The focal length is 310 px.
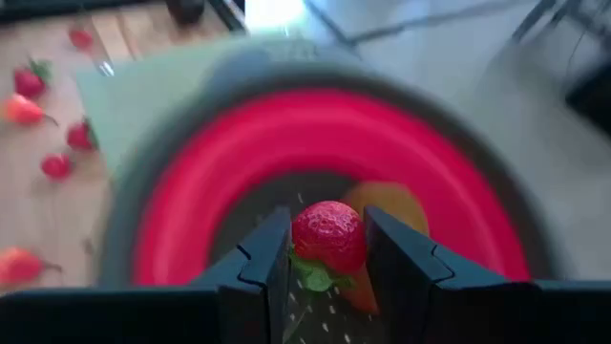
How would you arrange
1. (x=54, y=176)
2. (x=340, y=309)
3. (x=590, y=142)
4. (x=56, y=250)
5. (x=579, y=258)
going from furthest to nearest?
1. (x=590, y=142)
2. (x=579, y=258)
3. (x=54, y=176)
4. (x=56, y=250)
5. (x=340, y=309)

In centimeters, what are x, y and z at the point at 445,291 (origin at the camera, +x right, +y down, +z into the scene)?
(2.5, 2.1, 5.4)

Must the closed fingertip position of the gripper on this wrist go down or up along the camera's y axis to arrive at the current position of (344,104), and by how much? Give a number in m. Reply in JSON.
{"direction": "up", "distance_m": 0.061}

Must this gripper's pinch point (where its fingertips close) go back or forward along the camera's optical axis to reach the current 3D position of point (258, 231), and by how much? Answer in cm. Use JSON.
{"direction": "back", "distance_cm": 2.4}

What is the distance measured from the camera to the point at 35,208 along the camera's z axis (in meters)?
0.32

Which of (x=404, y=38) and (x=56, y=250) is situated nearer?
(x=56, y=250)

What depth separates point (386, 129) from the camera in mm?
199

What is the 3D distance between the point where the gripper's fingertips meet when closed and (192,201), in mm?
82

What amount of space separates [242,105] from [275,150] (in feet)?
0.13

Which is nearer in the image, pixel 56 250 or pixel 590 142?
pixel 56 250

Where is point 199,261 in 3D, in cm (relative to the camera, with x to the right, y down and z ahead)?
(-5.4, 4.6, 15.9)

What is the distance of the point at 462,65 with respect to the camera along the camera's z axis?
2.07 meters

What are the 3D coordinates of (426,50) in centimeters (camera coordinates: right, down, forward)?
(82.6, -82.2, 209.1)

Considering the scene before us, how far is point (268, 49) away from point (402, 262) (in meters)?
0.15

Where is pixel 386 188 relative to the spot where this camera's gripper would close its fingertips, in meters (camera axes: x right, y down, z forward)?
(0.035, -0.009, 0.064)

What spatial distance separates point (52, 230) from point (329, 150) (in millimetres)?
296

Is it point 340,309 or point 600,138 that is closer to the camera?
point 340,309

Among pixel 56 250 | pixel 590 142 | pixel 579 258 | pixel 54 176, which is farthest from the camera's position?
pixel 590 142

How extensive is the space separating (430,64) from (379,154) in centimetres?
208.1

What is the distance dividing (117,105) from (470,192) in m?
0.25

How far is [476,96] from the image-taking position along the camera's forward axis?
75.48 inches

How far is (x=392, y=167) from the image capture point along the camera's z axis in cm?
20.4

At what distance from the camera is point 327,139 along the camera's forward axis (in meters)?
0.20

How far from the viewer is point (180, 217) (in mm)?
150

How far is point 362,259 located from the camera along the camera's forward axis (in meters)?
0.10

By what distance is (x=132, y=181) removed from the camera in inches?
4.97

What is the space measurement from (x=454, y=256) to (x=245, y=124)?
5.35 inches
